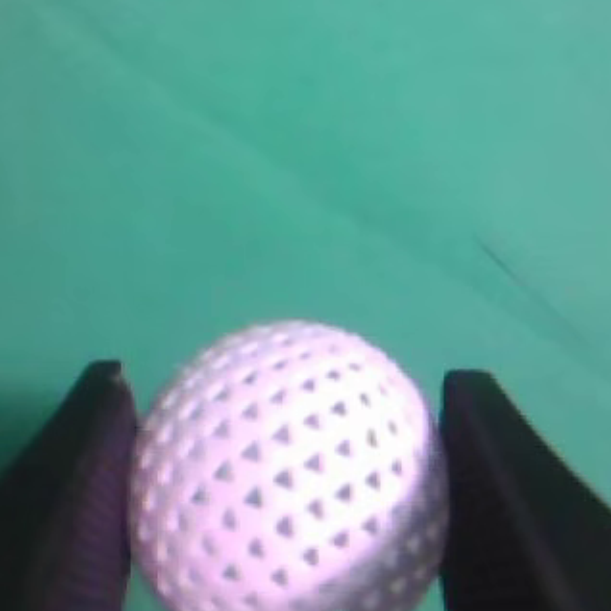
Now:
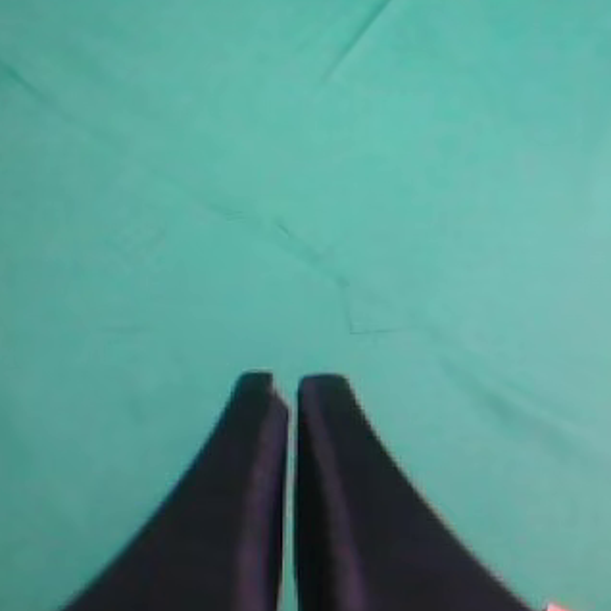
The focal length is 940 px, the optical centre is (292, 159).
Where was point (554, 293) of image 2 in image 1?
out of view
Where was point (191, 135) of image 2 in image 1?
[285, 88]
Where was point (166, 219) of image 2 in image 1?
[248, 280]
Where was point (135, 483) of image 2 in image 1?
out of view
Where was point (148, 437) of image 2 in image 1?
out of view
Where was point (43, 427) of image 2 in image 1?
out of view
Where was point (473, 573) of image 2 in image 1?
on the gripper
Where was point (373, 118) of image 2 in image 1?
out of view
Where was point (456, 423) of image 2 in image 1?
out of view
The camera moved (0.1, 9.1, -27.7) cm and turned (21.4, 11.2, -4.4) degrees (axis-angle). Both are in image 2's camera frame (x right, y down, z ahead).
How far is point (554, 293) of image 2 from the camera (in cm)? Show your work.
In image 1: out of view, so can't triangulate
Depth by eye: about 46.9 cm
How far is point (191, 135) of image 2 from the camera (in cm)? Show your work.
In image 1: (285, 88)
Lens distortion: small
Without the rotation = (285, 88) rotated by (-21.4, -11.2, 4.4) degrees = (84, 443)
Shift in y = 443 - 135 = 308 px
Pixels from centre = 443 - 159 = 284 px
Depth = (focal length * move down - pixels from centre * move ahead) / shift = (940 * 9.1 - 284 * (-27.7)) / 308 = (8554 - (-7866.8)) / 308 = 16420.8 / 308 = 53.3 cm
